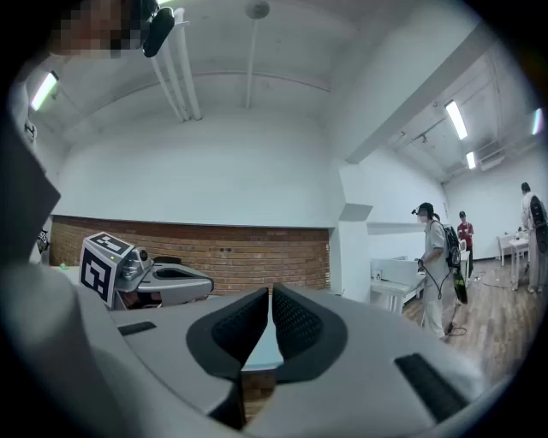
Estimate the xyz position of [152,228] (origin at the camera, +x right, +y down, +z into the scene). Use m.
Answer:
(-1.246, 0.108, 1.048)

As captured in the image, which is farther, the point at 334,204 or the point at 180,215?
the point at 334,204

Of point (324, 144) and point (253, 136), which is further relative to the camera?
point (324, 144)

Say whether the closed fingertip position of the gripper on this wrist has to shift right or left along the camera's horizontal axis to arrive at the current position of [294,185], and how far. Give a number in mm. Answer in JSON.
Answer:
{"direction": "right", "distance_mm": 227}

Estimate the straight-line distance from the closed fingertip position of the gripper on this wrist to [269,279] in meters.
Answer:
1.184

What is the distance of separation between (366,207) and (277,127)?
4.548 ft

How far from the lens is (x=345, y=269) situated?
3.681ft

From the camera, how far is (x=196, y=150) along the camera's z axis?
1.171 meters

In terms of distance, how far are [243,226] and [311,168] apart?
37.53 inches

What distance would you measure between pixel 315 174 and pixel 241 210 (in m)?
0.877

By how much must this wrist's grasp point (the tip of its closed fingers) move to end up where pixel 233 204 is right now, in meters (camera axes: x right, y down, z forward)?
(-0.349, -0.182, 1.015)

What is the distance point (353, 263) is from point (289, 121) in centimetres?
189.4

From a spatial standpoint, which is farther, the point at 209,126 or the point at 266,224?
the point at 209,126

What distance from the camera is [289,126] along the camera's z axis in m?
1.455

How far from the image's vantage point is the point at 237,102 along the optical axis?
4.461 feet

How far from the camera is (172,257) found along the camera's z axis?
3.407 feet

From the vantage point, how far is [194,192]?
1.078 m

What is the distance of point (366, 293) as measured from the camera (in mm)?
1093

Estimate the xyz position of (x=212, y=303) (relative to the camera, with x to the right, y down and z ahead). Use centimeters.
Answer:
(-3.6, 5.0, 6.4)

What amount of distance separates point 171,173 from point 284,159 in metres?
1.193

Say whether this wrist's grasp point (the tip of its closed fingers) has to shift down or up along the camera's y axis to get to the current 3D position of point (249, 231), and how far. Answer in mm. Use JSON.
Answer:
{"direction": "down", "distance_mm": 73}

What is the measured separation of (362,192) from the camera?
3.847 feet

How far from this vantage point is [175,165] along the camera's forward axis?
1095 mm

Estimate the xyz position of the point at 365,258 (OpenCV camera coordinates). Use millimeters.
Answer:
(984, 433, 1178)

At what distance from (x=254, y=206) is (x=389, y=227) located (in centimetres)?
195.3
